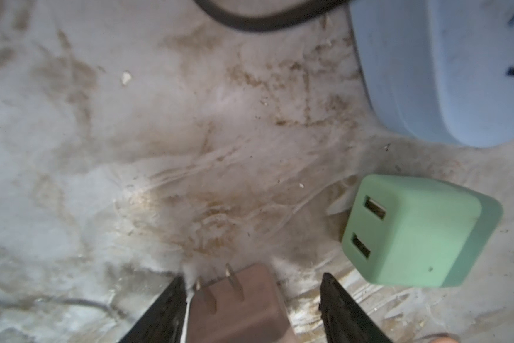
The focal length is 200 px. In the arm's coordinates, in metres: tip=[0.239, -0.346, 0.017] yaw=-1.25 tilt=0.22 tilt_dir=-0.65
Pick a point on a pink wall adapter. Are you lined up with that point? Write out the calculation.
Pink wall adapter: at (240, 304)
Going straight down, the gripper lands at: (248, 277)
Error right in the image: about -0.007 m
Error up in the image: about 0.007 m (measured parallel to the ground, though from here the point appears below the landing spot)
Image right, in the arm's axes = (cos(yaw), sin(yaw)) = (cos(-1.25), sin(-1.25)) = (0.315, -0.949)
Image up, in the arm's axes = (-sin(yaw), cos(yaw)) = (0.949, 0.315)
Move = error right * image right + error up * image up = -0.007 * (0.315, -0.949) + 0.007 * (0.949, 0.315) = (0.004, 0.009) m
Target = tip + move = (0.239, -0.346) + (0.004, 0.009) = (0.243, -0.337) m
Length of the move = sqrt(0.004^2 + 0.009^2) = 0.010 m
Lined up (within 0.02 m)? 0.010 < 0.02, so yes
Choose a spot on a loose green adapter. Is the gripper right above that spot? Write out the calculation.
Loose green adapter: at (414, 231)
Going straight down, the gripper lands at: (248, 277)
Error right in the image: about 0.057 m
Error up in the image: about 0.037 m
Image right, in the arm's axes = (cos(yaw), sin(yaw)) = (cos(-1.25), sin(-1.25)) = (0.315, -0.949)
Image up, in the arm's axes = (-sin(yaw), cos(yaw)) = (0.949, 0.315)
Move = error right * image right + error up * image up = 0.057 * (0.315, -0.949) + 0.037 * (0.949, 0.315) = (0.053, -0.042) m
Target = tip + move = (0.239, -0.346) + (0.053, -0.042) = (0.292, -0.388) m
Length of the move = sqrt(0.053^2 + (-0.042)^2) = 0.068 m
Lined up (within 0.02 m)? 0.068 >= 0.02, so no
